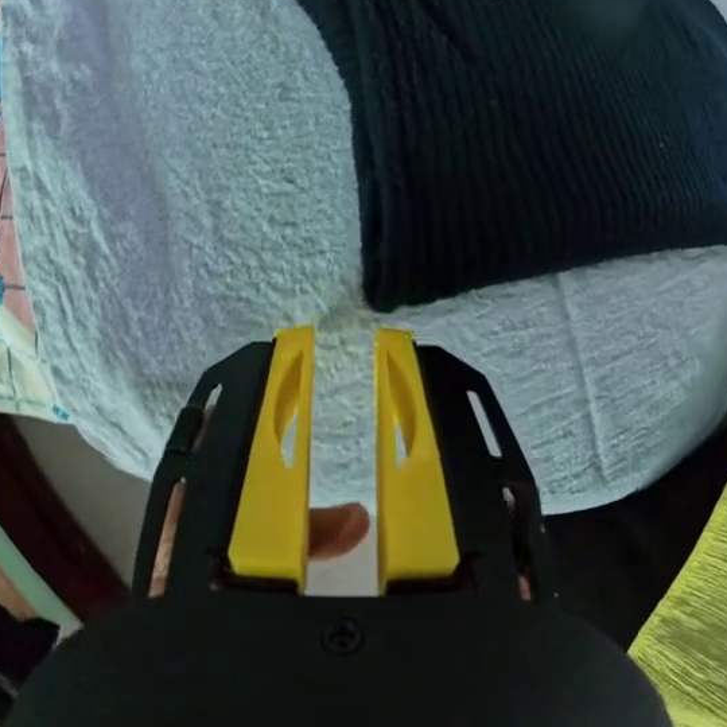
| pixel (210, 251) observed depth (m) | 0.176 |
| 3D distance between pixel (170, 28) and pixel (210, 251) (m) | 0.147 |
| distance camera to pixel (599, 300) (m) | 0.219 |
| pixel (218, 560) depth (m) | 0.062 |
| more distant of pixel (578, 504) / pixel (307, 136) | pixel (578, 504) |
